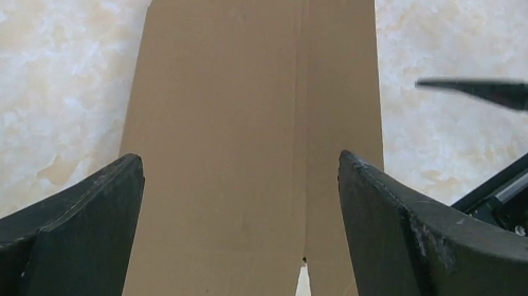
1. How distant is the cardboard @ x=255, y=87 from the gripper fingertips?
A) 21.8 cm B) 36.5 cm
A) 21.8 cm
